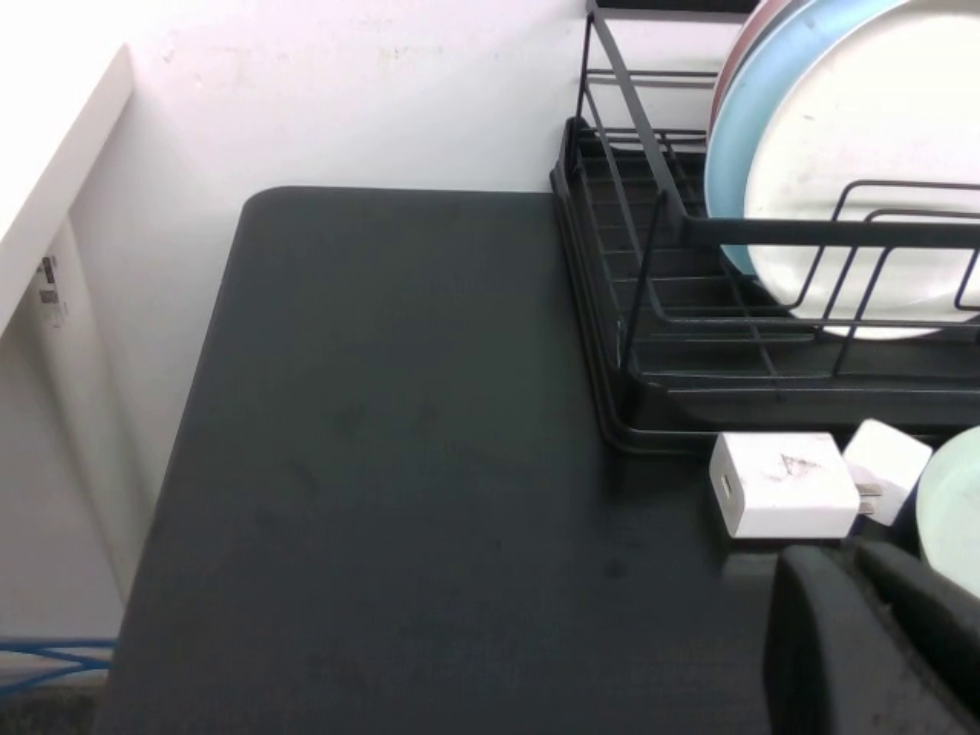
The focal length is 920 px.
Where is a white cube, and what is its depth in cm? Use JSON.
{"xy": [784, 486], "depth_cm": 42.4}
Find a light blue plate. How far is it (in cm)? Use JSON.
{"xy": [790, 49], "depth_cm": 48.3}
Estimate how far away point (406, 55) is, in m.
0.696
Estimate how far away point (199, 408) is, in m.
0.490
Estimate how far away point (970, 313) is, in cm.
52.2
